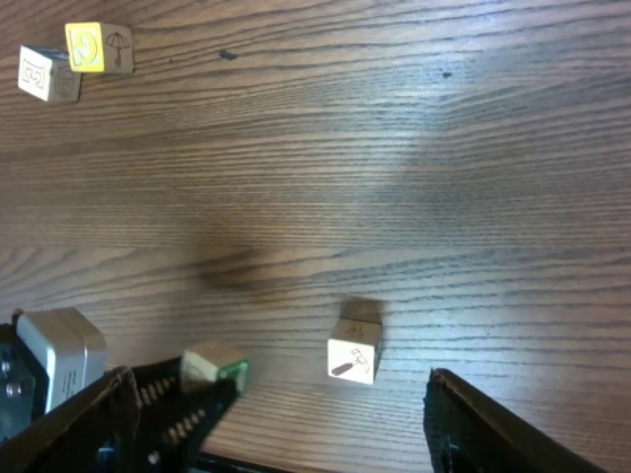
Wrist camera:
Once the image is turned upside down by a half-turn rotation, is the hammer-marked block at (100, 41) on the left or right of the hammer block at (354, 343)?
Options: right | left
right
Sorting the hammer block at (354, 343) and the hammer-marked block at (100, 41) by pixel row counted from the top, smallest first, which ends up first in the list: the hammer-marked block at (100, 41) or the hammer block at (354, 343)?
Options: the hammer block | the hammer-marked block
the hammer-marked block
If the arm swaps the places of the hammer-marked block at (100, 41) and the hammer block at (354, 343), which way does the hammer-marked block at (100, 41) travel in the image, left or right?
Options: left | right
right
